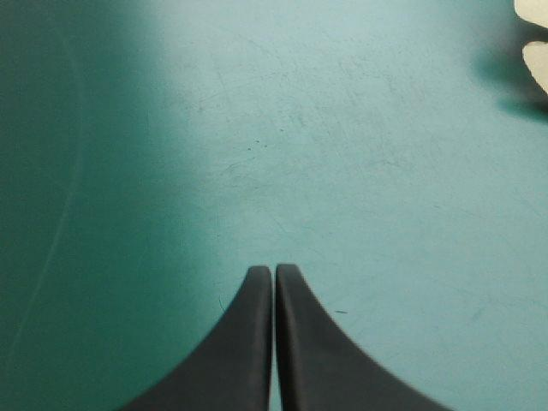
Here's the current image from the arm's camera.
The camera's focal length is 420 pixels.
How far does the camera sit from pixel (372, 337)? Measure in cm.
Maybe 30.1 cm.
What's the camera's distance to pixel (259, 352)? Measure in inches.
Maybe 3.0 in.
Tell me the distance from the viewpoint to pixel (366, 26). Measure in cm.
The camera is 57.9 cm from pixel (366, 26).
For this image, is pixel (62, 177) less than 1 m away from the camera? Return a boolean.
True
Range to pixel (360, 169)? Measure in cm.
Close to 40.5 cm.
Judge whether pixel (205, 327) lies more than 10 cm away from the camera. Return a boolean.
True
